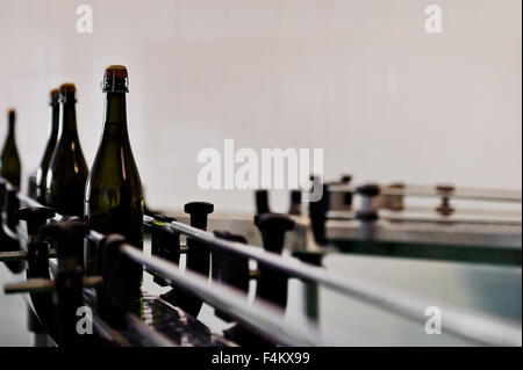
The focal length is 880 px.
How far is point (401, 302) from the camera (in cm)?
78.0
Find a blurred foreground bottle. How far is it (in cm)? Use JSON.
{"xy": [115, 176], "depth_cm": 133.9}
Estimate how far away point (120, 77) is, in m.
1.245
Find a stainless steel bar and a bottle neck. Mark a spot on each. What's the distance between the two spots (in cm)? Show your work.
Stainless steel bar: at (233, 303), depth ≈ 87.8 cm
Bottle neck: at (115, 117), depth ≈ 130.2 cm
Difference in the image plane ≈ 28.8 cm
Depth difference = 130.2 - 87.8 = 42.4 cm
Total distance = √(difference in the image plane² + depth difference²) = √(28.8² + 42.4²) = 51.3 cm
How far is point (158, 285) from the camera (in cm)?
130.8
